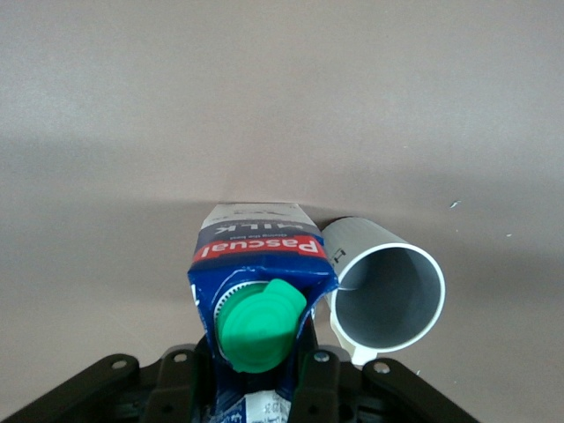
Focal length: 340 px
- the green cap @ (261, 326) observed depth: 12.1 cm
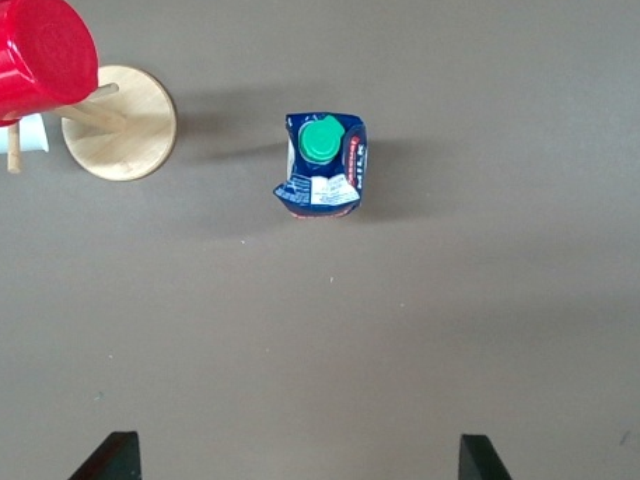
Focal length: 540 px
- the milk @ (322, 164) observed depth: 41.6 cm
